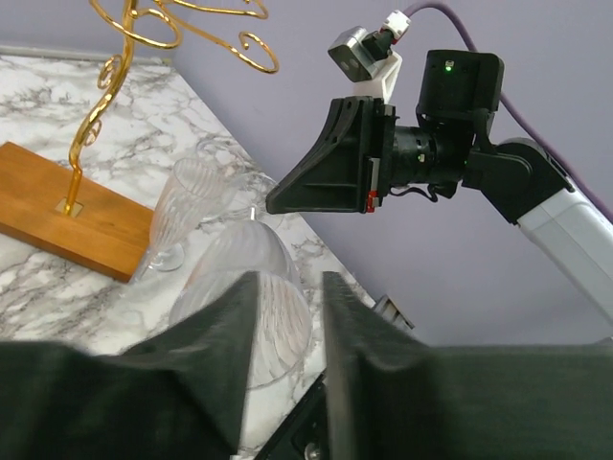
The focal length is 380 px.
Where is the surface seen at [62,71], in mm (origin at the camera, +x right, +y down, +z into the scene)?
(-427, -283, 644)

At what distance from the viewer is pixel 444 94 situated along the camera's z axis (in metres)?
0.342

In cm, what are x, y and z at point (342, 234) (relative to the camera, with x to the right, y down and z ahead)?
(7.2, -0.1, 81.1)

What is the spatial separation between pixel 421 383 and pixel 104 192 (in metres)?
0.572

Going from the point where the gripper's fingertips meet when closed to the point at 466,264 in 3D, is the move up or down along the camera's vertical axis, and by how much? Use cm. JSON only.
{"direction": "down", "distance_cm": 3.8}

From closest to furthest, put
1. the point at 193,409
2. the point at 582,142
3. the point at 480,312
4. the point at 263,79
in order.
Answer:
the point at 193,409
the point at 582,142
the point at 480,312
the point at 263,79

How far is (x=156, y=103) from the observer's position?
2.454ft

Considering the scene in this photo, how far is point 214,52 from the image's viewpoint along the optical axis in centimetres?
82.6

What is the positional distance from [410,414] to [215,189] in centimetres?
37.8

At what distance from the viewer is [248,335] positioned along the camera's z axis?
0.117m

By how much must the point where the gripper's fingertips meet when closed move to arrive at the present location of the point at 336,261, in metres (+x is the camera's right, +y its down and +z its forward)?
(0.065, 0.037, 0.645)

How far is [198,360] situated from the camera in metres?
0.067

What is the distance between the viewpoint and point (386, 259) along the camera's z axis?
78.0 centimetres

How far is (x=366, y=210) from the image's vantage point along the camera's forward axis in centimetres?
33.7

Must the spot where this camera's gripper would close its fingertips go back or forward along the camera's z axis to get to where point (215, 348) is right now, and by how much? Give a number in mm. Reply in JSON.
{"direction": "back", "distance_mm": 72}

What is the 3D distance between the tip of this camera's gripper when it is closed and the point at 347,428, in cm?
8.6

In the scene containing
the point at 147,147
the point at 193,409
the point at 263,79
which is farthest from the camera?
the point at 263,79

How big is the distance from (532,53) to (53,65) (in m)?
0.785

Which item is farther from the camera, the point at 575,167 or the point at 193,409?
the point at 575,167

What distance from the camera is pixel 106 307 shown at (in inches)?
17.78

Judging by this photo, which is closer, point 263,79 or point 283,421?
point 283,421

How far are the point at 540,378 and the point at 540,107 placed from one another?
2.237ft

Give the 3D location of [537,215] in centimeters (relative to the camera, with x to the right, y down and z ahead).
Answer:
(20.3, -1.7, 33.1)

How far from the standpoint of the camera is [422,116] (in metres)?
0.364

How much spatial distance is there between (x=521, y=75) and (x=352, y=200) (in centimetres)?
43.6

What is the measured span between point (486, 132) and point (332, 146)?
0.464 ft

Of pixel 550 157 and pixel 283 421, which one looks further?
pixel 283 421
